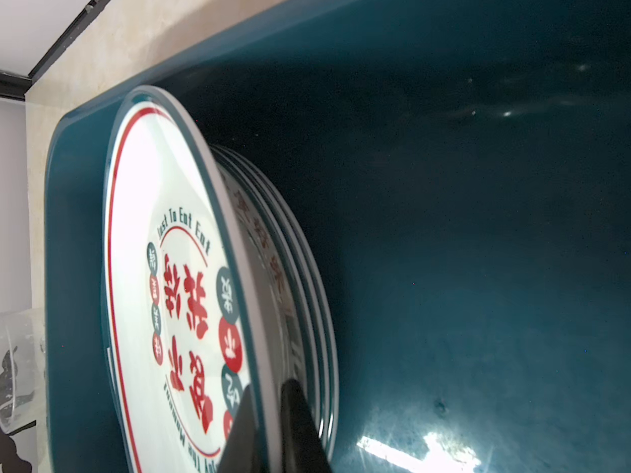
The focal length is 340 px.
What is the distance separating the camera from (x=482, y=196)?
12.8 cm

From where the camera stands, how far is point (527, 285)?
0.125m

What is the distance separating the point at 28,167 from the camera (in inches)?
18.23

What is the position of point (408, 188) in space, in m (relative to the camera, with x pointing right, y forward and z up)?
(0.037, 0.143, 0.019)

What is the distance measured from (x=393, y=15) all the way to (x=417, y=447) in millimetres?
149

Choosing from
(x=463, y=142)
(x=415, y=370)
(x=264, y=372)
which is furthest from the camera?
(x=415, y=370)

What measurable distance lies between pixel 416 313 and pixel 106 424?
25.0cm

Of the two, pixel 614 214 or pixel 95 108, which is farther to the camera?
pixel 95 108

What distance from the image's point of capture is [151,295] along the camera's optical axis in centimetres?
18.7

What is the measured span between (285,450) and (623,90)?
12.7cm

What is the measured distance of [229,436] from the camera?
0.075 meters

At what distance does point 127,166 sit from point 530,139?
0.173m

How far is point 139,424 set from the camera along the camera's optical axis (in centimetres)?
20.8

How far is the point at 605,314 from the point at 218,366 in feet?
0.438

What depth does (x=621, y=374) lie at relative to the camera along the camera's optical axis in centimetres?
11.5

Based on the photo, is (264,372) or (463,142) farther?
(463,142)

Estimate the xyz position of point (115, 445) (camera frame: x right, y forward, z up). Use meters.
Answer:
(-0.153, 0.252, -0.147)

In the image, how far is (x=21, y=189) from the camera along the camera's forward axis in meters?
0.514

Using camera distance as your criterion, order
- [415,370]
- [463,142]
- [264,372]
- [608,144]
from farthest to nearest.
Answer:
[415,370], [463,142], [608,144], [264,372]

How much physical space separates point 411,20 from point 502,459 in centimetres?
13.9

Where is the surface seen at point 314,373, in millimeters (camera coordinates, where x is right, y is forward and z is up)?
(-2, 129, -46)

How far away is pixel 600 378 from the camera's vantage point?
11.7 cm

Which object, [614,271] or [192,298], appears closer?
[614,271]
